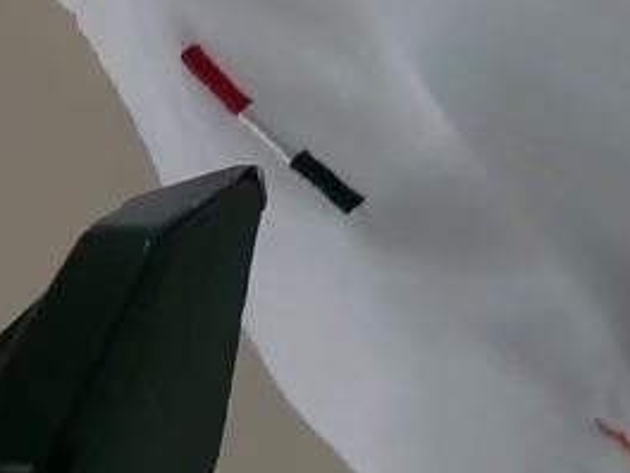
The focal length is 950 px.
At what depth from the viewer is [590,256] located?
107 millimetres

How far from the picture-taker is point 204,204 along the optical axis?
88 millimetres

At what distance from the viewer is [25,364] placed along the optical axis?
0.226ft

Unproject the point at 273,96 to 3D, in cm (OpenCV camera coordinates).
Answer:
(-0.6, -2.1, 14.1)

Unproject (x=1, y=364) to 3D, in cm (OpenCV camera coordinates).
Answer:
(-2.1, 0.9, 7.0)

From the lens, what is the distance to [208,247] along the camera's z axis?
3.49 inches

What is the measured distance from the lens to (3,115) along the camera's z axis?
0.746ft

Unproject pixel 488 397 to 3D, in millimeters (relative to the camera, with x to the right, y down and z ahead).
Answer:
(21, 19, 114)

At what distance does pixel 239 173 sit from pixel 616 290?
44mm

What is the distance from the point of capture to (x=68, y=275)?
0.077 meters

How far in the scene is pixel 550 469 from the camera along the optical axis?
0.110 m

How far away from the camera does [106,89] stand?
0.656ft

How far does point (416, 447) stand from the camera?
0.402 feet

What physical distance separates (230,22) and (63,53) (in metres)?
0.076

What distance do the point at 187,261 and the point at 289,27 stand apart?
6.5 cm
